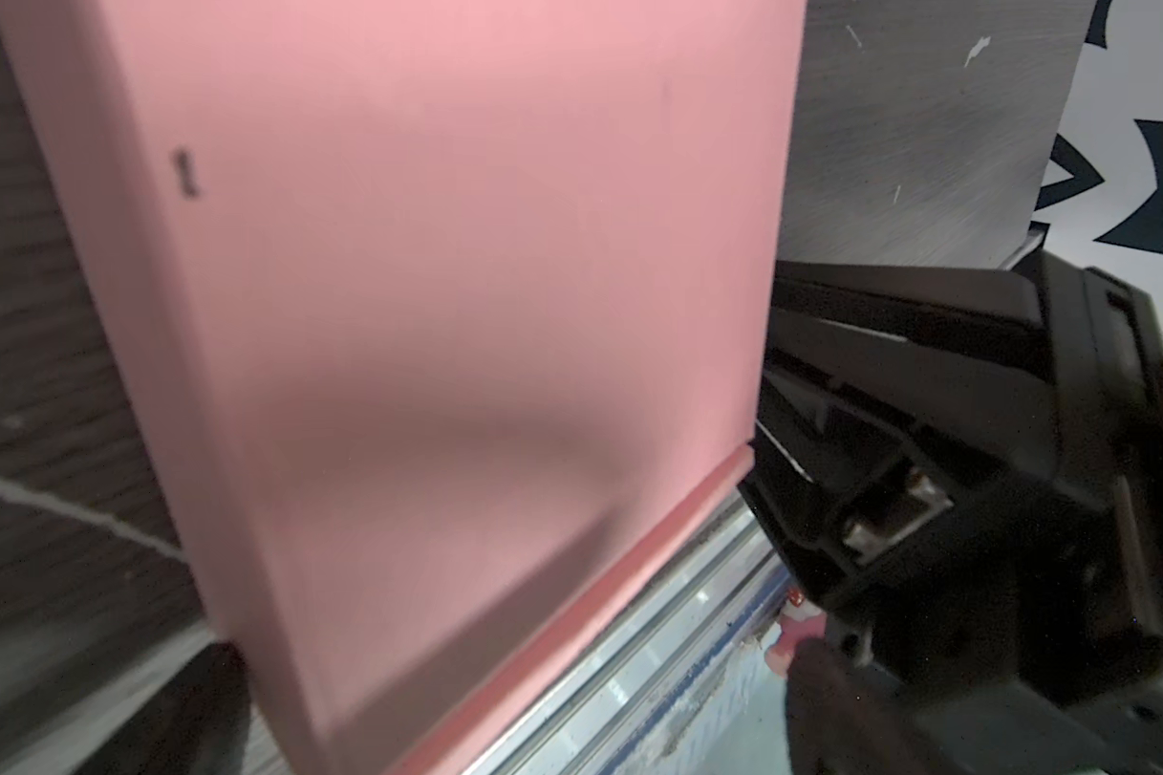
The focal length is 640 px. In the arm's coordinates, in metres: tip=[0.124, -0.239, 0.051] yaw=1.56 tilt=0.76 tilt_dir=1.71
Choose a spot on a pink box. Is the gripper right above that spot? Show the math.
Pink box: at (400, 19)
Going straight down, the gripper lands at: (497, 679)
Error right in the image: about -0.010 m
Error up in the image: about 0.084 m
Image right, in the arm's axes = (cos(yaw), sin(yaw)) = (cos(1.56), sin(1.56)) = (0.011, 1.000)
Image up, in the arm's axes = (-sin(yaw), cos(yaw)) = (-1.000, 0.011)
Move = error right * image right + error up * image up = -0.010 * (0.011, 1.000) + 0.084 * (-1.000, 0.011) = (-0.084, -0.009) m
Target = tip + move = (0.124, -0.239) + (-0.084, -0.009) = (0.040, -0.248) m
Length of the move = sqrt((-0.084)^2 + (-0.009)^2) = 0.084 m
Lined up (within 0.02 m)? 0.084 >= 0.02, so no
